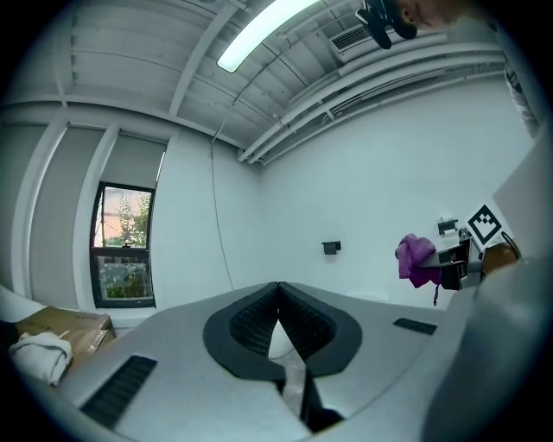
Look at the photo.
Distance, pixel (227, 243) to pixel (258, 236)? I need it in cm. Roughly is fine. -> About 55 centimetres, straight-line.
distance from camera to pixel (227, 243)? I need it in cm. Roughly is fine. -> It's roughly 168 centimetres from the lens.
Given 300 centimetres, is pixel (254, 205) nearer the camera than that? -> Yes.
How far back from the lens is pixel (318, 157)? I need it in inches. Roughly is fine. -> That's 64 inches.
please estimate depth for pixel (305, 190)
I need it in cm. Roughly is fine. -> It's 171 centimetres away.
